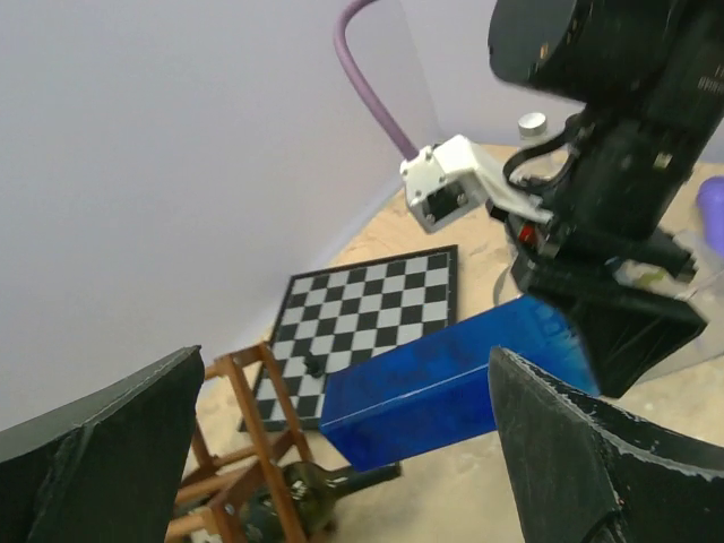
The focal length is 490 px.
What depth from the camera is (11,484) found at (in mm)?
68

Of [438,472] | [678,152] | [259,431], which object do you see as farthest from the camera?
[438,472]

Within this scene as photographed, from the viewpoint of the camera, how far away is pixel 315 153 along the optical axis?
89.3 centimetres

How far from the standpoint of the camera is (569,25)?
188 mm

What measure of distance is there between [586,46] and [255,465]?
424 millimetres

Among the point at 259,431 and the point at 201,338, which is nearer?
the point at 259,431

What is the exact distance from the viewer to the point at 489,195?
0.839 feet

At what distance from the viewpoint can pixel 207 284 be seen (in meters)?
0.805

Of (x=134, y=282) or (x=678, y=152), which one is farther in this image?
(x=134, y=282)

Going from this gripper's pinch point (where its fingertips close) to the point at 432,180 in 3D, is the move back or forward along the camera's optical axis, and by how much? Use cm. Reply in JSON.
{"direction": "forward", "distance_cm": 9.7}

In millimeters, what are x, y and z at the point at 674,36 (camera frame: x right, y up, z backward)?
(132, 99, -202)

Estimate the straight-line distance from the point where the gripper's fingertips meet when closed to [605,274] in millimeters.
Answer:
164

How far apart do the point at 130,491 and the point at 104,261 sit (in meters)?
0.668

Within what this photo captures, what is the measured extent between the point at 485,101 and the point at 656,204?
810 mm

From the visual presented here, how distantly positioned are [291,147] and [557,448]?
0.818 metres

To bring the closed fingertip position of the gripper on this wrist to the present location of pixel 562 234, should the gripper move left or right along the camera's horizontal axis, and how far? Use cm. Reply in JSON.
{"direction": "right", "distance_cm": 10.5}

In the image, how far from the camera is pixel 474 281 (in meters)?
0.759

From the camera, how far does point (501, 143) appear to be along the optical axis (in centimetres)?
102.8

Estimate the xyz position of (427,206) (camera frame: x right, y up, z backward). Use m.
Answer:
(0.034, 0.033, -0.251)

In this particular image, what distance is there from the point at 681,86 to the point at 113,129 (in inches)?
26.11

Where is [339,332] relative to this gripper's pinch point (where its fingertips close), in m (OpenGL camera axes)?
(-0.029, -0.069, -0.612)

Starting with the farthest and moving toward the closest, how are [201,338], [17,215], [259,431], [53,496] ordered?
1. [201,338]
2. [17,215]
3. [259,431]
4. [53,496]

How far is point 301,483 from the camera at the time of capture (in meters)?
0.500

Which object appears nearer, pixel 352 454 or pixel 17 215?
pixel 352 454

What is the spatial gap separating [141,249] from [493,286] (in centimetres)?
52.6

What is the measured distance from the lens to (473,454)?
1.846 feet

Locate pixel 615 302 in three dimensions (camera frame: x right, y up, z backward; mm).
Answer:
(127, -16, -239)
